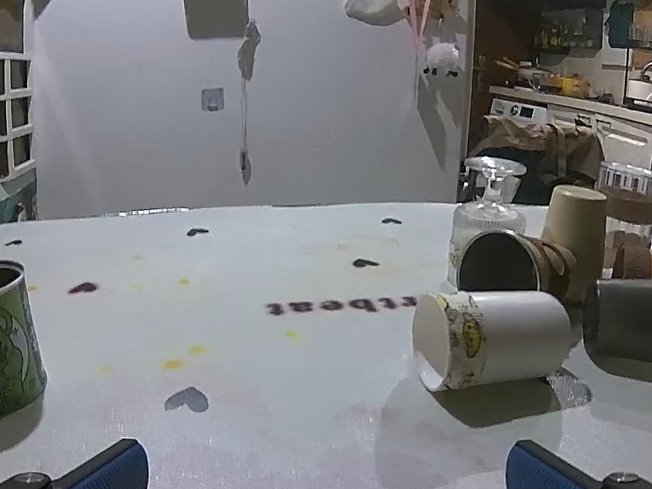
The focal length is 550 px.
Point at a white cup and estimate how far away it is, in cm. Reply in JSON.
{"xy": [471, 340], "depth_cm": 31.9}
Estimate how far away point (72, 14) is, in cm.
106.0
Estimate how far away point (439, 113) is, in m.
1.33
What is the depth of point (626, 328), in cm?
36.8
